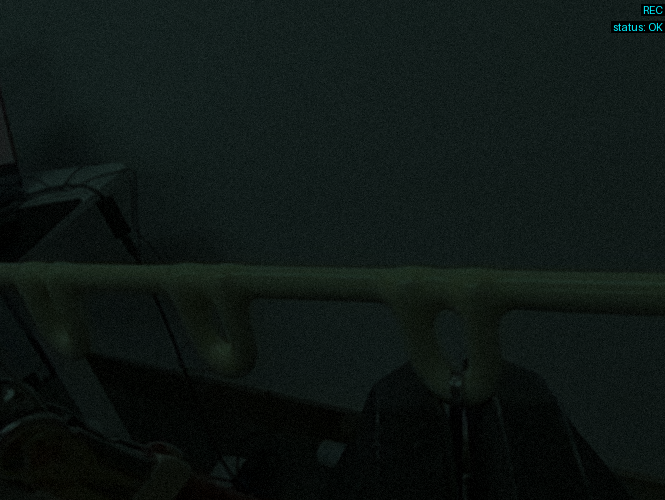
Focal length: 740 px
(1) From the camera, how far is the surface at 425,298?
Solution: approximately 83 millimeters
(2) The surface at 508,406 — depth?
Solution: approximately 79 millimeters
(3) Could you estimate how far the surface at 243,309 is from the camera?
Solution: approximately 98 millimeters
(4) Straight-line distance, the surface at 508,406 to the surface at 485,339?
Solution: approximately 8 millimeters
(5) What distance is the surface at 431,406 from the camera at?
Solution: approximately 81 millimeters
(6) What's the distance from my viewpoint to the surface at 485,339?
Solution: approximately 81 millimeters
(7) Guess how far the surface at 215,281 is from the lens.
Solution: approximately 97 millimeters
